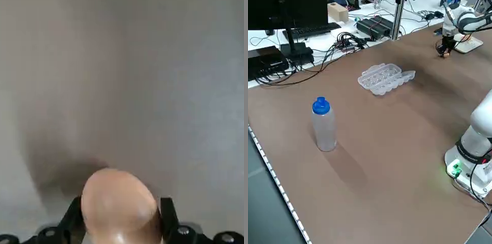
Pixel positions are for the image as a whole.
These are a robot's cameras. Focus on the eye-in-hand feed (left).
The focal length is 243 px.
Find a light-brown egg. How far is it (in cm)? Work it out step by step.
Pixel: (120, 216)
Opposite edges: (84, 224), (158, 210)
Size in pixels = sqrt((158 - 84)^2 + (224 - 210)^2) = 75 px
Real size: about 4.1 cm
Distance = focal length * real size / size in pixels = 243 * 4.1 / 75 = 13.3 cm
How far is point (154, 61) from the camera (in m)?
0.160
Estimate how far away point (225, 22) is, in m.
0.171
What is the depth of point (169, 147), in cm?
17.0
